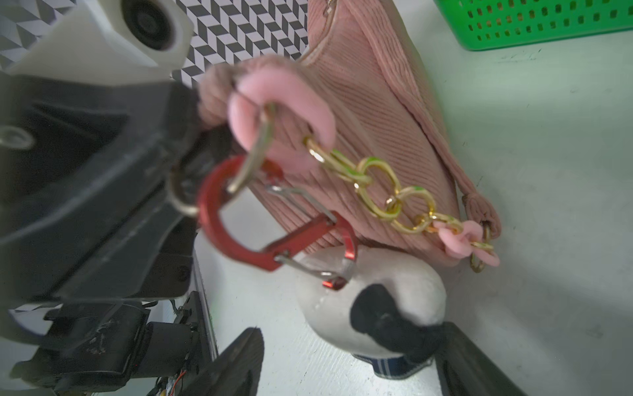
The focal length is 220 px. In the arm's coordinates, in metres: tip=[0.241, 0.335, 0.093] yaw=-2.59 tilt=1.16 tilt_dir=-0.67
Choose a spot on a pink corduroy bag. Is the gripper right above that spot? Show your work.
Pink corduroy bag: at (361, 68)
Spot straight below the gripper: (337, 332)
Error right in the image ~ 0.035 m
Error up in the image ~ 0.127 m
Image right, in the arm's axes = (cos(yaw), sin(yaw)) = (cos(-2.59), sin(-2.59)) = (-0.852, -0.524)
Image up, in the arm's axes = (-sin(yaw), cos(yaw)) = (0.524, -0.852)
Move = error right * image right + error up * image up = 0.035 * (-0.852, -0.524) + 0.127 * (0.524, -0.852) = (0.037, -0.127) m
Goal = tip + move = (0.241, 0.335) + (0.037, -0.127) = (0.278, 0.208) m
Length of the move = sqrt(0.037**2 + (-0.127)**2) = 0.132 m
Lined up (within 0.02 m)? 0.132 >= 0.02, so no
